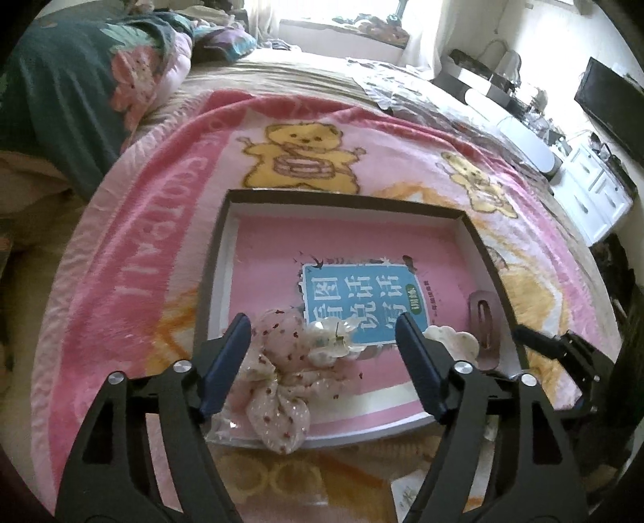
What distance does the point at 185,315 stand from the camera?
0.19 m

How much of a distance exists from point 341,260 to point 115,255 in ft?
0.82

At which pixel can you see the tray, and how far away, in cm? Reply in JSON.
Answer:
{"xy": [217, 258], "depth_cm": 20.1}

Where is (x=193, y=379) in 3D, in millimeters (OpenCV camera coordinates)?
(-42, 41, 67)

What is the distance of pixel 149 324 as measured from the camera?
0.17 m

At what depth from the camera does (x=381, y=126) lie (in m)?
0.47

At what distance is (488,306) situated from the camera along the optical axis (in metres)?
0.22

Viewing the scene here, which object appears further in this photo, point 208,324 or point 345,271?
point 345,271

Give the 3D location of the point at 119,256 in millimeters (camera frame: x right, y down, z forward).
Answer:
(-218, -1, 202)

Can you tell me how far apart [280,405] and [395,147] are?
0.46 meters

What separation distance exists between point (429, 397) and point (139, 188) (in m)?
0.36

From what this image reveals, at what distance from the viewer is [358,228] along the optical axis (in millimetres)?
279

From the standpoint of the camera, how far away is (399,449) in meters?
0.15

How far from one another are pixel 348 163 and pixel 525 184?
0.59m

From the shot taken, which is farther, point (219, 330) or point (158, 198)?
point (158, 198)

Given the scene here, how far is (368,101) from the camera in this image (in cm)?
61.3

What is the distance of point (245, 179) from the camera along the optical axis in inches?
11.74

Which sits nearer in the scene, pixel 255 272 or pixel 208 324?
pixel 208 324
